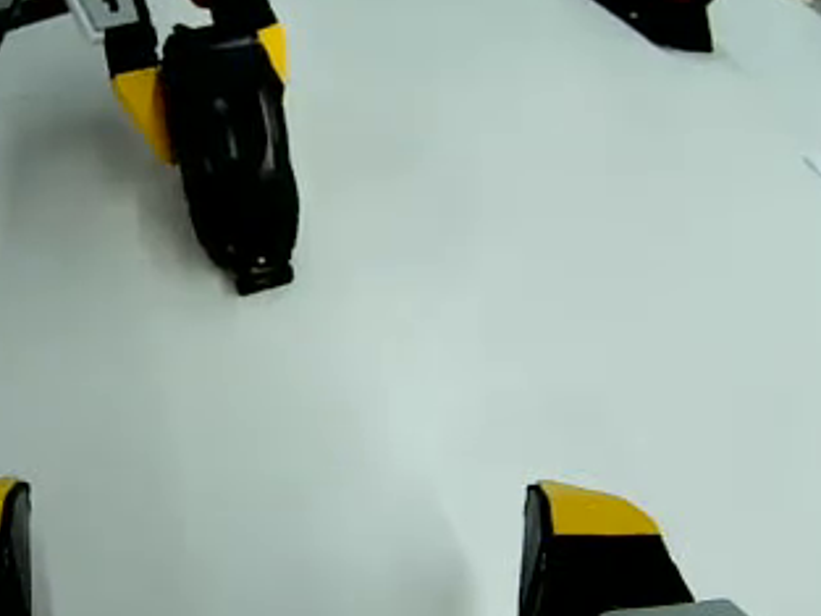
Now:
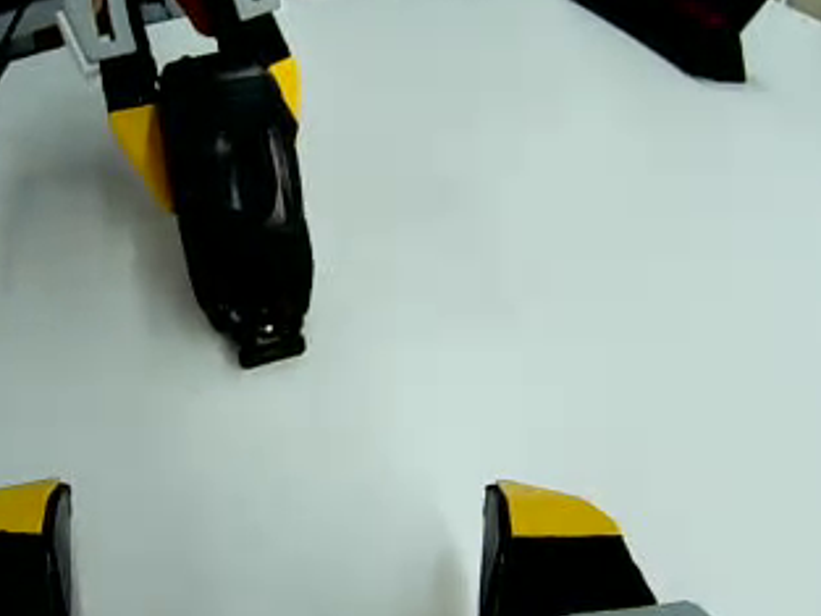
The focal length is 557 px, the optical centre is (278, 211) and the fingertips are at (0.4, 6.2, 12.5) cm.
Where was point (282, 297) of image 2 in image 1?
[273, 233]
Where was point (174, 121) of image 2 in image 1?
[173, 85]
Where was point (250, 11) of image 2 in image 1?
out of view
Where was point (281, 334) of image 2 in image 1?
[273, 265]
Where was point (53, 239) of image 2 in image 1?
[58, 194]
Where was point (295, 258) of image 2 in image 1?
[284, 200]
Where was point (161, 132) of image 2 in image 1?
[162, 93]
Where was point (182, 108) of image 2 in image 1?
[188, 73]
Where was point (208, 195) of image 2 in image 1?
[207, 147]
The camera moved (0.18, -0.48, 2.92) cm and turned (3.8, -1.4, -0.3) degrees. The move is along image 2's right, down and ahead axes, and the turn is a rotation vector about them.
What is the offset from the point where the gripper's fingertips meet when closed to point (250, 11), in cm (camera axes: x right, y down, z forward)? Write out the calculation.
Match in image 1: out of view, so can't triangulate
Depth ~ 23.5 cm
Right of the camera ~ -1.3 cm
Down from the camera ~ -8.8 cm
Offset = (right, down, depth) - fingertips = (-1.3, -8.8, 23.5) - (0.4, 6.2, 12.5) = (-1.7, -15.0, 11.0) cm
Would the fingertips close on that exact spot? no
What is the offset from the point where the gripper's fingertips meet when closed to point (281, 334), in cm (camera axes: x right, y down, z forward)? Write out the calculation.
Match in image 1: (273, 265)
Lens distortion: too large to triangulate
Depth ~ 19.5 cm
Right of the camera = (x - centre x) * depth / focal length = (281 - 278) * 19.5 / 557 = 0.1 cm
Down from the camera = (y - centre y) * depth / focal length = (334 - 211) * 19.5 / 557 = 4.3 cm
Offset = (right, down, depth) - fingertips = (0.1, 4.3, 19.5) - (0.4, 6.2, 12.5) = (-0.3, -1.9, 7.0) cm
Would the fingertips close on that exact spot? no
